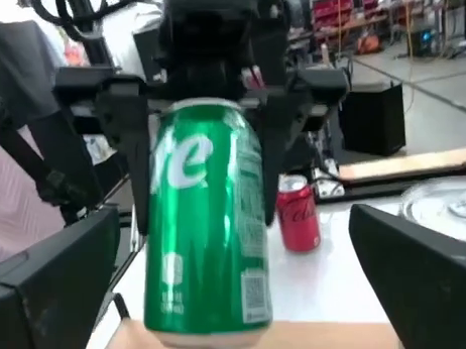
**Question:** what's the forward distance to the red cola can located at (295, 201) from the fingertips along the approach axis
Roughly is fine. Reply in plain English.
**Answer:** The forward offset of the red cola can located at (295, 201) from the gripper's fingertips along the approach axis is 38 centimetres.

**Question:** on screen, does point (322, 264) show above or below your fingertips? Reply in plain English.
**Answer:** Point (322, 264) appears below the fingertips in the image.

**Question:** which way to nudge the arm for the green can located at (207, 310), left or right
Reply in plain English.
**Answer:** The green can located at (207, 310) lies to the gripper's left.

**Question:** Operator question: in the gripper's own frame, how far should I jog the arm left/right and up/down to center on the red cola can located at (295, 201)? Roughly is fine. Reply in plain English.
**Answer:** Aligning the claw with the red cola can located at (295, 201) in the gripper's own frame takes 13 centimetres right and 18 centimetres down.

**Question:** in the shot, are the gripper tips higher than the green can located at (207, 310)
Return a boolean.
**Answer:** True.

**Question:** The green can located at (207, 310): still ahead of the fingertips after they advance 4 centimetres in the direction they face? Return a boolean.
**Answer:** false

